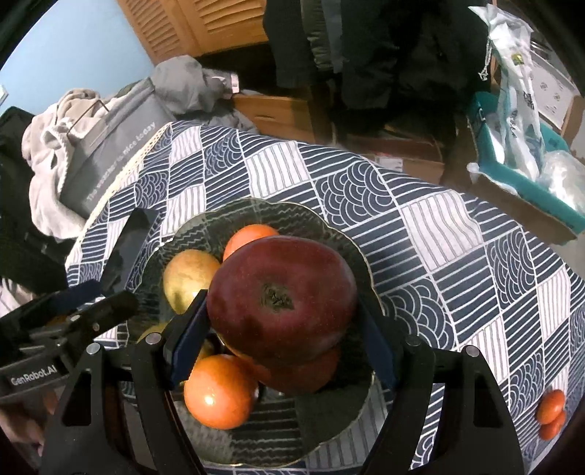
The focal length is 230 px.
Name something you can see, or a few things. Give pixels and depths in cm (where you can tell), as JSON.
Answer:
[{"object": "bowl", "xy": [329, 234], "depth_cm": 18.0}, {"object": "large dark red apple", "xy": [281, 299], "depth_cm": 9.0}, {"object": "teal bin", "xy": [529, 175]}]

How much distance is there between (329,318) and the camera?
0.090 meters

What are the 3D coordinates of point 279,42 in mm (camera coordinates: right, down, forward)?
(-7, -433, 365)

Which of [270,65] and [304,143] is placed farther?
[270,65]

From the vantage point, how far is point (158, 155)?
1.225 feet

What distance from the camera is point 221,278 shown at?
0.329 ft

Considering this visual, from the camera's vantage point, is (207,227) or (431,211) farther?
(207,227)

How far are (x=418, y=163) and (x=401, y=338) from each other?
55.7 cm

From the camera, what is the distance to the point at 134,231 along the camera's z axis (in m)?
0.301

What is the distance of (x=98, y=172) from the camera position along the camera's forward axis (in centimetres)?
34.8

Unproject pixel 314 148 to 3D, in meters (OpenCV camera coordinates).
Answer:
(0.040, -0.109, 0.264)

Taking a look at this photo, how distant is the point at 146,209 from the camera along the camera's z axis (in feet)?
1.042

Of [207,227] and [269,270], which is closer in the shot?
[269,270]

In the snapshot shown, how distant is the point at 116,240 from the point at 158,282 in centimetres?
16.6

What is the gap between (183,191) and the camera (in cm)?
31.6

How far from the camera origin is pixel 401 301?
16.8cm

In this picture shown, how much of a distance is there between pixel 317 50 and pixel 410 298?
47.5 cm

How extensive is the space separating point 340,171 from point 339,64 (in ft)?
0.943
